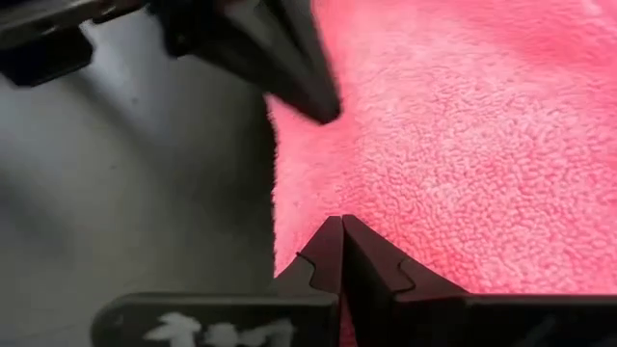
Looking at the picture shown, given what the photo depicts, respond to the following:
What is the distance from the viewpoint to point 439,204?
107 mm

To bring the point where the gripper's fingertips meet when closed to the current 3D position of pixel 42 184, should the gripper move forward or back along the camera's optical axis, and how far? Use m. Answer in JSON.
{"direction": "forward", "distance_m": 0.039}

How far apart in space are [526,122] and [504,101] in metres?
0.01

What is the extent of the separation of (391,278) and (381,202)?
0.05m

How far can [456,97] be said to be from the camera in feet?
0.40

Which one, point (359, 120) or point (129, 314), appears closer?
point (129, 314)

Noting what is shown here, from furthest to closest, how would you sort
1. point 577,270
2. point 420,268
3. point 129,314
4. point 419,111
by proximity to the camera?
point 419,111
point 577,270
point 420,268
point 129,314

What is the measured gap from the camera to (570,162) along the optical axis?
10.2 cm

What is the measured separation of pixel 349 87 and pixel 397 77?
0.80 inches

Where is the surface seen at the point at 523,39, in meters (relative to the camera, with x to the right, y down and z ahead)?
(0.084, -0.054, 0.121)

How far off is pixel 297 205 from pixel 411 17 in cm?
9.9

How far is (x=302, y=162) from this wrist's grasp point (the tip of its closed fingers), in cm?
3.2

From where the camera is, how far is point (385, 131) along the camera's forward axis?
0.401 ft

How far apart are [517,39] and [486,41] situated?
0.036ft

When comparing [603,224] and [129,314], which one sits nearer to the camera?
[129,314]

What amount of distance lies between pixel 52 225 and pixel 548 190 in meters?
0.20

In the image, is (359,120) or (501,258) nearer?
(501,258)

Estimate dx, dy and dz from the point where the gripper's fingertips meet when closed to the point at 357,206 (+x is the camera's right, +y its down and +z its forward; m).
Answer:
(0.007, -0.007, 0.004)

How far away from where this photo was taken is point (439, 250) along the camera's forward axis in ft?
0.33

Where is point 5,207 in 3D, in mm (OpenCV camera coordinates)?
(-143, 15, 145)

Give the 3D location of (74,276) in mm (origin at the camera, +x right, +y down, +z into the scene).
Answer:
(-94, 41, 124)

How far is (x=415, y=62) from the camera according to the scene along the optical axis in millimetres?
131

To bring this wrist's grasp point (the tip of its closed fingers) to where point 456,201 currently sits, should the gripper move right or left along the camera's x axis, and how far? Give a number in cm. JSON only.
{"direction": "right", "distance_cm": 3.9}

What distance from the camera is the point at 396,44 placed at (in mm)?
136

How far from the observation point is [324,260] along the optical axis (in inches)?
2.77

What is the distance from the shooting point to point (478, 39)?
0.13 m

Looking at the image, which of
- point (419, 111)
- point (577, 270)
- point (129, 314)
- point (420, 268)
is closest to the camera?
point (129, 314)
